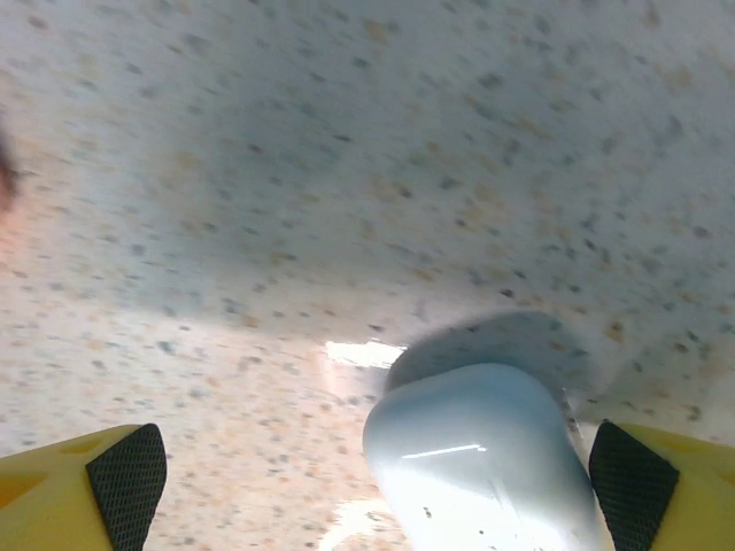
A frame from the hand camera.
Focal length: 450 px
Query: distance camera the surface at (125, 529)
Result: 8.1 centimetres
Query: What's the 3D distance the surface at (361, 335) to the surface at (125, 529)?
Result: 6.0 centimetres
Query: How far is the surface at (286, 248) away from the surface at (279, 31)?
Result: 4.6 centimetres
